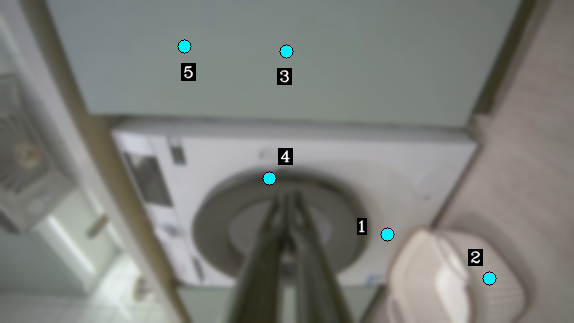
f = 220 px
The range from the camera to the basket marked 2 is thirty-nine centimetres.
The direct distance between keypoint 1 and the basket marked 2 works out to twenty-seven centimetres.
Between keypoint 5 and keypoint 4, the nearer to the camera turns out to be keypoint 5.
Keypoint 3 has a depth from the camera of thirty-eight centimetres.
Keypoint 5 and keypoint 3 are seventeen centimetres apart.
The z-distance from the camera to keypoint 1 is sixty-five centimetres.
